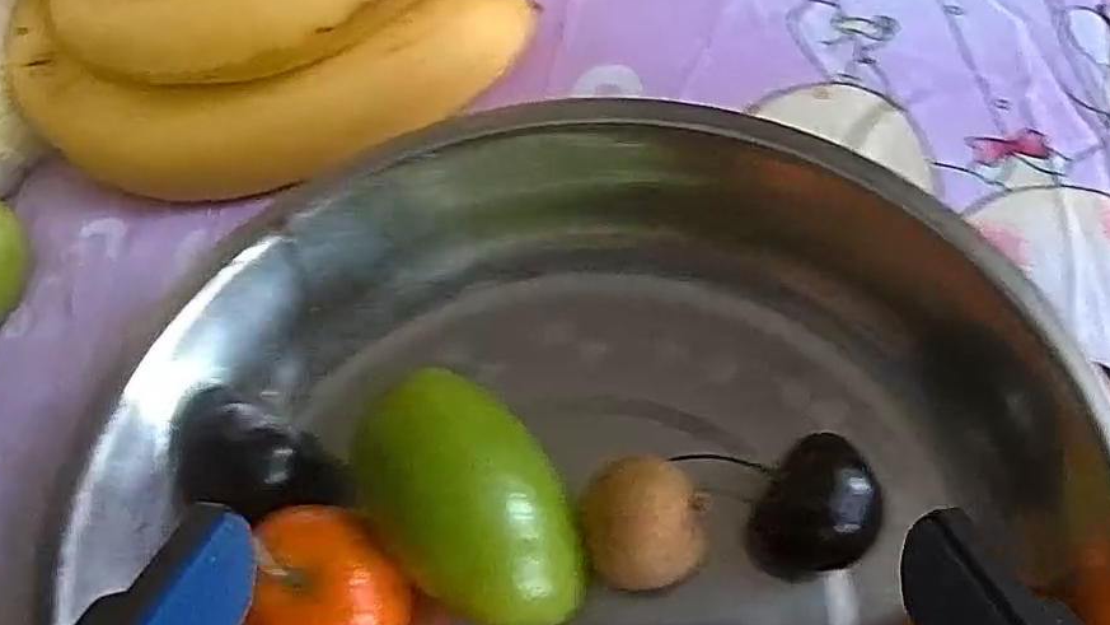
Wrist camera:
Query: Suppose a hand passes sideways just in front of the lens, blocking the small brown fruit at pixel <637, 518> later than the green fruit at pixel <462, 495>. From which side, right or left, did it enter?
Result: Left.
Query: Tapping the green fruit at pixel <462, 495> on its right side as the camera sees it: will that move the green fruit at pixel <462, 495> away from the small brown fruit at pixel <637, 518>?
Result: Yes.
